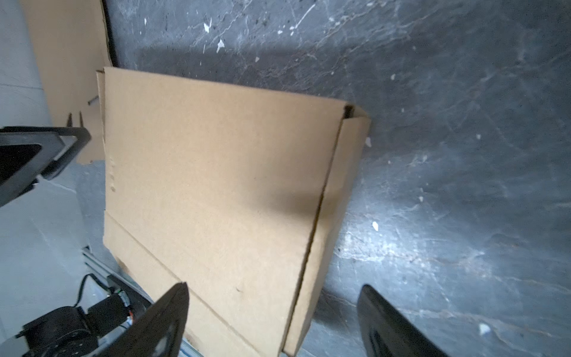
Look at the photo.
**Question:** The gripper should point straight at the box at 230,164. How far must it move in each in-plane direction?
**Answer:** 27 mm left, 34 mm up.

